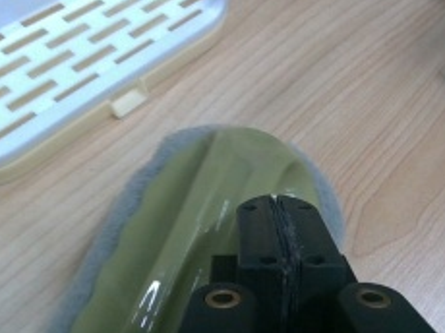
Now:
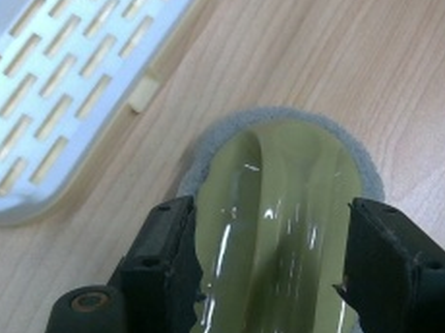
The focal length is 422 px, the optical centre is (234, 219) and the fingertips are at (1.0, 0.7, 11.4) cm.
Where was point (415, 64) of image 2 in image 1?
[392, 140]
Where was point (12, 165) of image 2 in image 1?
out of view
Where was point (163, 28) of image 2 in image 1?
[161, 50]
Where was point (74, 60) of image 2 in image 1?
[71, 56]
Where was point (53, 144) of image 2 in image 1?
[21, 116]
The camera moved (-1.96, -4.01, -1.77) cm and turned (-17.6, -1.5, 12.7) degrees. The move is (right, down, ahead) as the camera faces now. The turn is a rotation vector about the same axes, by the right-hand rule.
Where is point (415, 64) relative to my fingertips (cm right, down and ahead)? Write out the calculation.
In image 1: (392, 140)
Lens distortion: small
Without the rotation = (392, 140) rotated by (17.6, 1.5, -12.7) degrees = (386, -49)
Shift in y = -49 - 64 = -113 px
Pixels from centre = -49 - 219 = -268 px
Depth = (focal length * move down - pixels from centre * move ahead) / shift = (422 * (-4.01) - (-268) * (-1.77)) / (-113) = (-1692.22 - 474.36) / (-113) = -2166.58 / (-113) = 19.2 cm
Right of the camera = (x - centre x) * depth / focal length = (415 - 234) * 19.2 / 422 = 8.2 cm
Down from the camera = (y - centre y) * depth / focal length = (64 - 219) * 19.2 / 422 = -7.1 cm
Offset = (right, down, depth) - fingertips = (8.2, -7.1, 19.2) - (1.0, 0.7, 11.4) = (7.2, -7.8, 7.8) cm
Between the fingers? no
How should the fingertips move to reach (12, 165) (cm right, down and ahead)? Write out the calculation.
In image 1: out of view, so can't triangulate
Depth by eye: about 16.8 cm
Right of the camera = (x - centre x) * depth / focal length = (12 - 234) * 16.8 / 422 = -8.8 cm
Down from the camera = (y - centre y) * depth / focal length = (165 - 219) * 16.8 / 422 = -2.1 cm
Offset = (right, down, depth) - fingertips = (-8.8, -2.1, 16.8) - (1.0, 0.7, 11.4) = (-9.8, -2.8, 5.4) cm
Between the fingers? no
